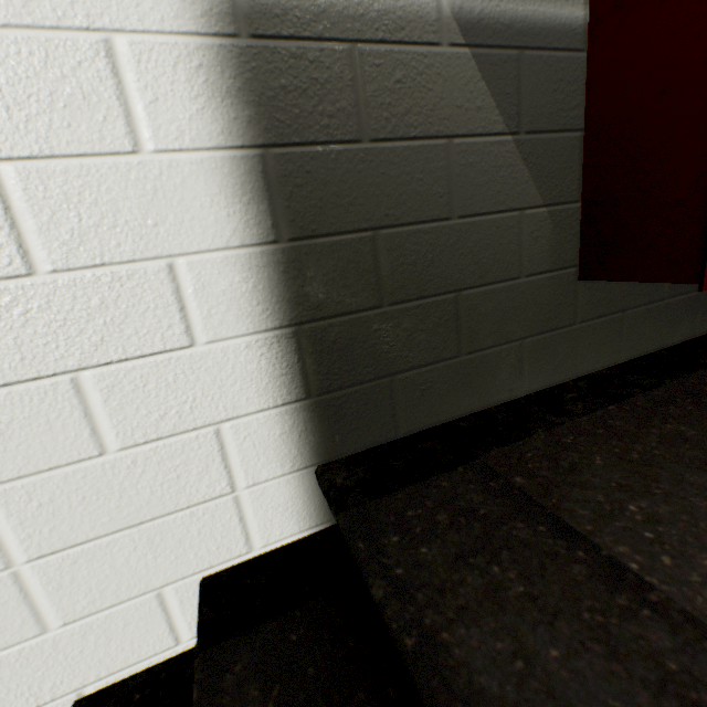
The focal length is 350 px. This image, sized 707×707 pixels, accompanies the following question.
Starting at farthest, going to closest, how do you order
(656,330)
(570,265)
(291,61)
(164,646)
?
(656,330) → (570,265) → (164,646) → (291,61)

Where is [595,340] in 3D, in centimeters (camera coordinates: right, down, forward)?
(74, -4, 108)

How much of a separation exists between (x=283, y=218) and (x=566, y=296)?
2.63 ft

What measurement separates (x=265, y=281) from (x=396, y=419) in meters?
0.45

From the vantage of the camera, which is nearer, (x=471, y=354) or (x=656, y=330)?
(x=471, y=354)

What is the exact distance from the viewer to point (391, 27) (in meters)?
0.68

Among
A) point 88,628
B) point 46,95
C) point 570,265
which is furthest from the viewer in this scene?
point 570,265

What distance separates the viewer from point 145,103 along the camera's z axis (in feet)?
1.88

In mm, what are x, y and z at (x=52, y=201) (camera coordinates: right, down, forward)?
(-475, -240, 558)

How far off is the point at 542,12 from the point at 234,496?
49.8 inches

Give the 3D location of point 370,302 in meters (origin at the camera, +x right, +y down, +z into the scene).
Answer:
(0.04, -0.11, 0.79)

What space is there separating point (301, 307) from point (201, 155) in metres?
0.32

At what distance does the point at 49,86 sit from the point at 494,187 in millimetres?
845

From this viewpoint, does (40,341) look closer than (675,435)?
Yes

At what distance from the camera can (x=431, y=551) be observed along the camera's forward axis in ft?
1.84

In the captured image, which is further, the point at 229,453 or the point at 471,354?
the point at 471,354

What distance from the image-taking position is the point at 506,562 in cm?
52

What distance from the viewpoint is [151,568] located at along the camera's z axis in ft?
2.45

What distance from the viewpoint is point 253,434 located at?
0.76m

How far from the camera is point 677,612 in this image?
43 centimetres

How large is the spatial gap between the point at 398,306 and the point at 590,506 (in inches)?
20.5

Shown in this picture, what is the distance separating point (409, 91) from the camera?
0.72 metres

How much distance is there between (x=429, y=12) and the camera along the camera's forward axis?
27.4 inches
